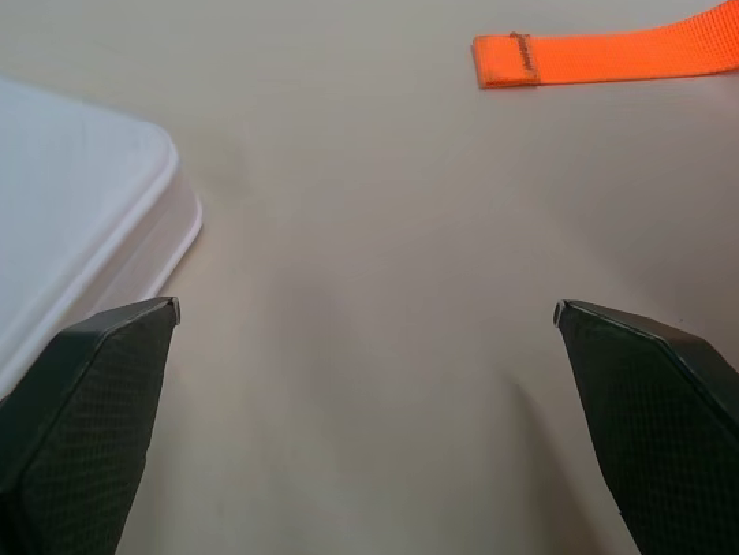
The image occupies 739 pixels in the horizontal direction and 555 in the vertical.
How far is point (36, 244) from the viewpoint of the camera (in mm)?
100

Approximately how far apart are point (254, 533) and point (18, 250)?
70mm

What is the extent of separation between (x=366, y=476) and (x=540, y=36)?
16.1 centimetres

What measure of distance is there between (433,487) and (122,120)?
4.08 inches

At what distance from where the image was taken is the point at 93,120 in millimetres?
120

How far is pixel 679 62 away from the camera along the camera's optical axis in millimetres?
184

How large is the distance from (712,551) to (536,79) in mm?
150

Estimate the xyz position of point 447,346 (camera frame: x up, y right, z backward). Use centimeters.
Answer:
(-1.5, 1.7, -11.9)

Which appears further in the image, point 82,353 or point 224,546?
point 224,546

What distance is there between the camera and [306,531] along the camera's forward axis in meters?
0.10

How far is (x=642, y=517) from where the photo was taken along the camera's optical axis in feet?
0.24

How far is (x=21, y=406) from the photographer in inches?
2.26

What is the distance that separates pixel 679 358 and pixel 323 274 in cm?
7.9

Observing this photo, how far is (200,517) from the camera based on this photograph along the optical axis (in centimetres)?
9.8

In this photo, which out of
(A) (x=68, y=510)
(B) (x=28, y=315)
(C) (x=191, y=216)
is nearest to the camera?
(A) (x=68, y=510)

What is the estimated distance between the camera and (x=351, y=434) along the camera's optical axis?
0.356 ft

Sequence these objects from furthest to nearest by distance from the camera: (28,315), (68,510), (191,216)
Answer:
(191,216) → (28,315) → (68,510)

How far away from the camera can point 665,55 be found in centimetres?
18.6

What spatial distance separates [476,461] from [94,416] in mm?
71

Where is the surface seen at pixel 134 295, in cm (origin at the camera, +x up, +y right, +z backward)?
(-0.4, -5.2, -11.7)

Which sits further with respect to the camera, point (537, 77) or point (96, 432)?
point (537, 77)

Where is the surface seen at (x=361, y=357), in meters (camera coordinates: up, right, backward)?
(-0.017, -0.002, -0.118)

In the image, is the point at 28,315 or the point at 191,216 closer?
the point at 28,315
